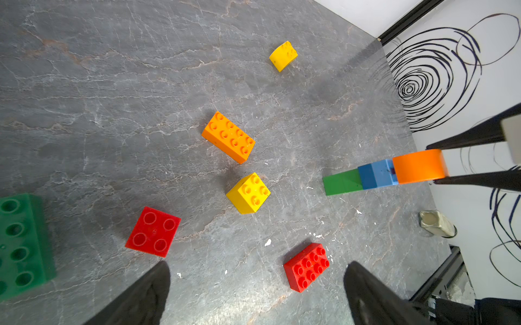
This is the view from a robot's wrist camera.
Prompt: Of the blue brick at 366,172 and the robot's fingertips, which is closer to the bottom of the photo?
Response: The robot's fingertips are nearer the bottom of the photo than the blue brick at 366,172.

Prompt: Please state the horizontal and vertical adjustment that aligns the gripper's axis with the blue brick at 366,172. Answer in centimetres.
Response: You'd move 14.9 cm right and 3.3 cm down.

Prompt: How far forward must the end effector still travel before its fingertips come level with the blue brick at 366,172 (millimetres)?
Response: 156 mm or so.

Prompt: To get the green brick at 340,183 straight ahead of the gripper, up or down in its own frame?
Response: It's down.

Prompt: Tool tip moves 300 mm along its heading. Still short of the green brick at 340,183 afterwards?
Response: No

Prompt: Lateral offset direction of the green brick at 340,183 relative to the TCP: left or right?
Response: Right, as far as I can tell.

